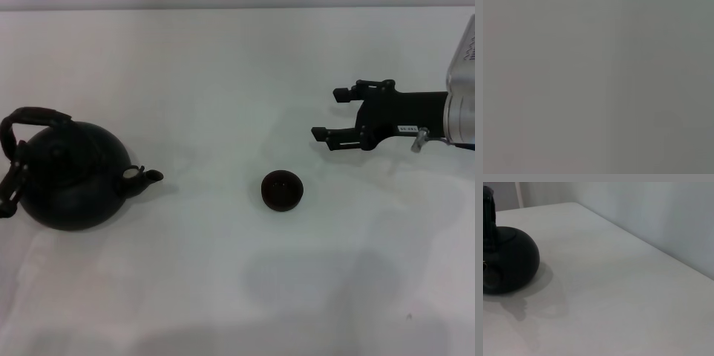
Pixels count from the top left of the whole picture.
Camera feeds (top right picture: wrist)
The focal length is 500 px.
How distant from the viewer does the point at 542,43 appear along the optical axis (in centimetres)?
51.0

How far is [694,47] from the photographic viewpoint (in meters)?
0.580

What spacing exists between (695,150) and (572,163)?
14.4 centimetres

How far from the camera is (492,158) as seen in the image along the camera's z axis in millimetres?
490

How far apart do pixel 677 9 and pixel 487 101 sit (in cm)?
23.7

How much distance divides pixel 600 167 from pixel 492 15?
7.74 inches

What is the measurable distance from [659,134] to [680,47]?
0.327 feet

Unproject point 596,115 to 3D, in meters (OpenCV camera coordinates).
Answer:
(-0.002, 0.031, 0.536)

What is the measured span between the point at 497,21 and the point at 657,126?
8.31 inches

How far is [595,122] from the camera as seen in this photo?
536mm

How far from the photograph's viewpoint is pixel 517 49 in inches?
19.59

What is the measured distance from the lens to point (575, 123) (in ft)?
1.732

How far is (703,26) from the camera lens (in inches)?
22.99

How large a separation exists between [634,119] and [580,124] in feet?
0.205

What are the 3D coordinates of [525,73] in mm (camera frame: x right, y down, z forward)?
(-75, -14, 504)

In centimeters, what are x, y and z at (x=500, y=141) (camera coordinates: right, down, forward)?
(-9.9, 5.5, 49.5)

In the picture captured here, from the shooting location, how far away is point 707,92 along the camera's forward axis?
582 millimetres

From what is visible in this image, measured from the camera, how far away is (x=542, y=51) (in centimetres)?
51.1
